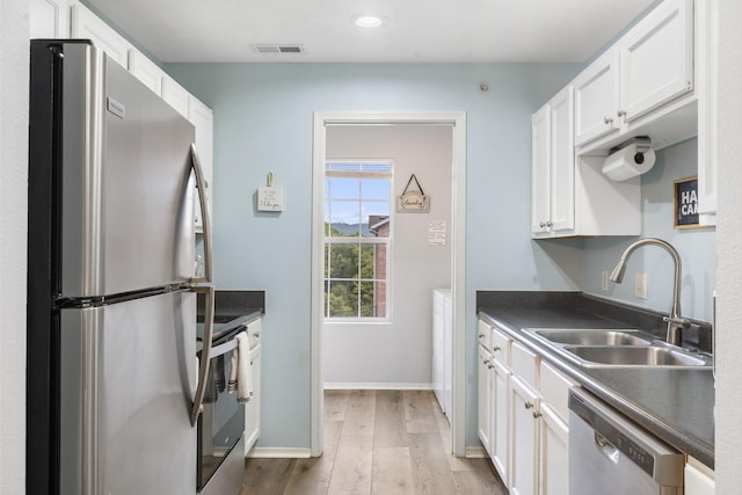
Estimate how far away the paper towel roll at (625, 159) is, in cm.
213.7
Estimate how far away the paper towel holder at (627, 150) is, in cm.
208.4
